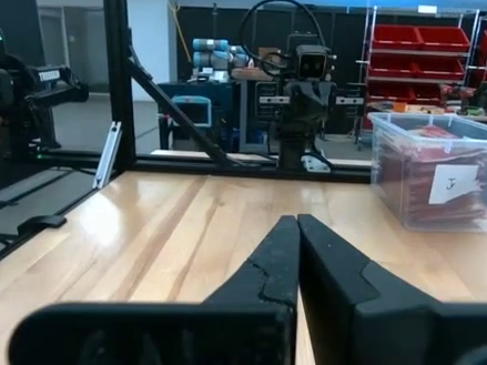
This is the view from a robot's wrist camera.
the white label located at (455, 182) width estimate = 6.6 cm
